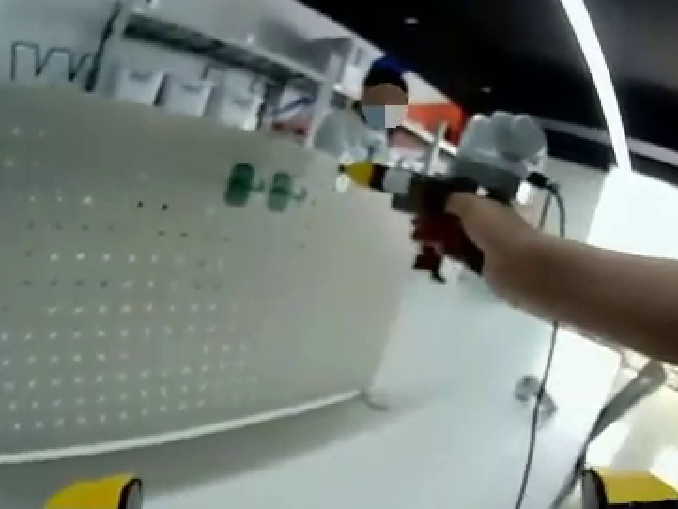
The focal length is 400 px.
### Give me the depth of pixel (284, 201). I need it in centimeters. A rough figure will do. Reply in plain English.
The depth of pixel (284, 201) is 45 centimeters.

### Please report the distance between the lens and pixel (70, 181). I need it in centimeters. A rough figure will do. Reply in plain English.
Pixel (70, 181) is at a depth of 28 centimeters.

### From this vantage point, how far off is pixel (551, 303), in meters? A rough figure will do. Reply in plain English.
Pixel (551, 303) lies at roughly 0.27 meters from the camera.

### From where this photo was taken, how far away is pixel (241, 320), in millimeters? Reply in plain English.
From the lens, pixel (241, 320) is about 456 millimeters away.

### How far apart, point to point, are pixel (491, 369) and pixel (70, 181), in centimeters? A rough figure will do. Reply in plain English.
The distance separating pixel (491, 369) and pixel (70, 181) is roughly 101 centimeters.

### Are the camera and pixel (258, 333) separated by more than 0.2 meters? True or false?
true

